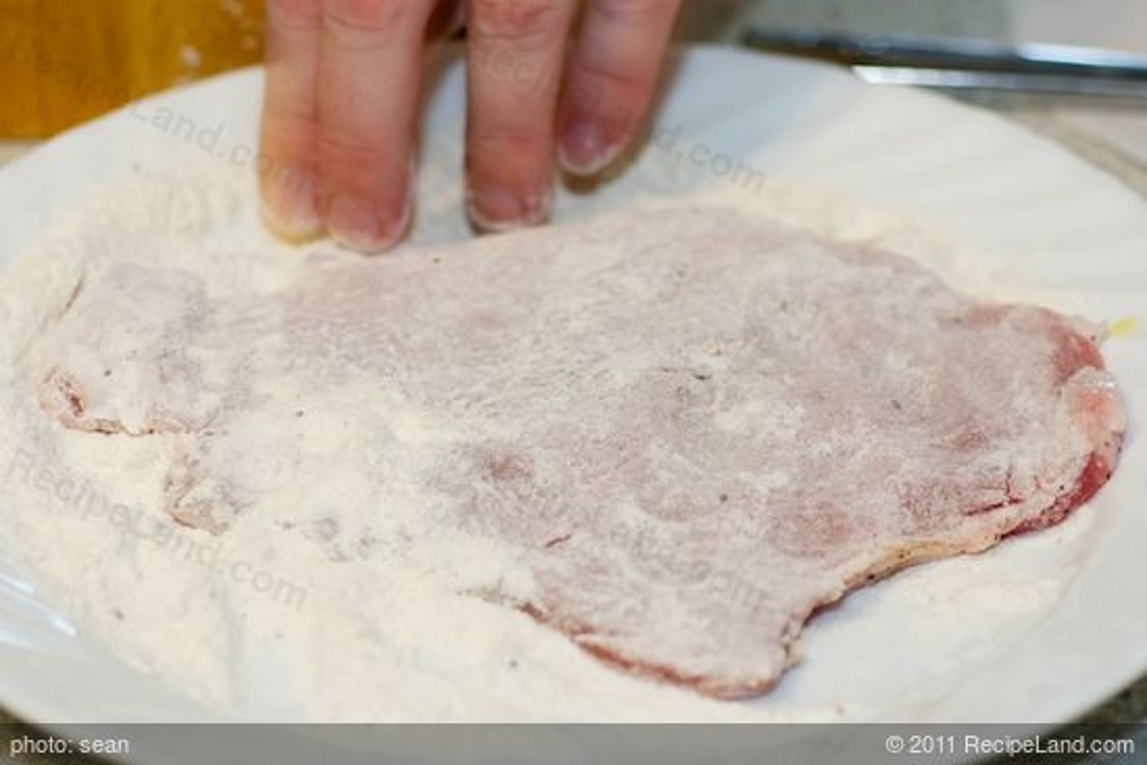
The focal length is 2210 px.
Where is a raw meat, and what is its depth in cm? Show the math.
Position in the image: (622, 417)
Edge pixels: (30, 359), (1114, 459)
Apparent size = √((1114 - 30)² + (459 - 359)²) = 1089 px
Physical size ≈ 18.0 cm
Distance = focal length × physical size / apparent size = 2210 × 18.0 / 1089 = 36.5 cm
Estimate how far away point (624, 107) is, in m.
0.429
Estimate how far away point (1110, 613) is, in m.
0.334
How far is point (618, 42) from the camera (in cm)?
42.2
